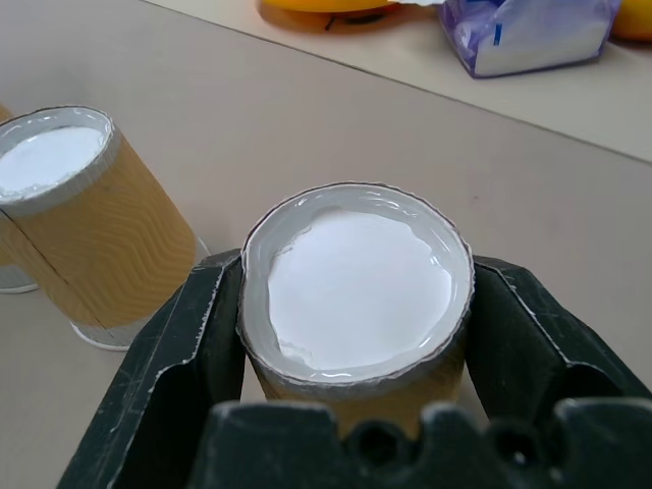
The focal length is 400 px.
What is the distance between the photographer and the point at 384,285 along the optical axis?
3.41 inches

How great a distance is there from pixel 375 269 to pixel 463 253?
1.9cm

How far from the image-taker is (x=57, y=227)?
0.422 ft

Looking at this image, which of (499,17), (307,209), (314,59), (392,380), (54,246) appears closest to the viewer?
(392,380)

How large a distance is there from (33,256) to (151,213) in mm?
40

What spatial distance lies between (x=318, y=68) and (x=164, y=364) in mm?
314

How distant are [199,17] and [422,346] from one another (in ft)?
1.492

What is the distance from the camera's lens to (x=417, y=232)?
0.094 metres

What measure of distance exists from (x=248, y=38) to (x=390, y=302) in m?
0.369

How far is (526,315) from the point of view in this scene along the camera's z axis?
0.068 m

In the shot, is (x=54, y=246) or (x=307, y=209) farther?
(x=54, y=246)

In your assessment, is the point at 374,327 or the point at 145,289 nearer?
the point at 374,327

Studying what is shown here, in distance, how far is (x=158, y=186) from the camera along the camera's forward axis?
0.160m

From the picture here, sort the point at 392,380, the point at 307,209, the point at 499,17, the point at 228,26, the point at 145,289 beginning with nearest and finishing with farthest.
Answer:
the point at 392,380
the point at 307,209
the point at 145,289
the point at 499,17
the point at 228,26

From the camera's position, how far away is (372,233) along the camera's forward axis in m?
0.097

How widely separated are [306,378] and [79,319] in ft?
0.415

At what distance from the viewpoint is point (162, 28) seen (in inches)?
16.19

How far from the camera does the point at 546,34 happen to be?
0.895ft

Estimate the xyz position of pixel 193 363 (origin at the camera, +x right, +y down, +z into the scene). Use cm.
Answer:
(-1.9, 1.8, 6.0)

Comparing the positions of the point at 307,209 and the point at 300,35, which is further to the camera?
the point at 300,35

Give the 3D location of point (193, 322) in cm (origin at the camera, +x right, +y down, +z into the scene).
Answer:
(-2.1, 1.3, 6.7)

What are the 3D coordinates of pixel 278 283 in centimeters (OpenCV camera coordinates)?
(-1.0, 0.9, 9.1)

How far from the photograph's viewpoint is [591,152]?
0.234 m
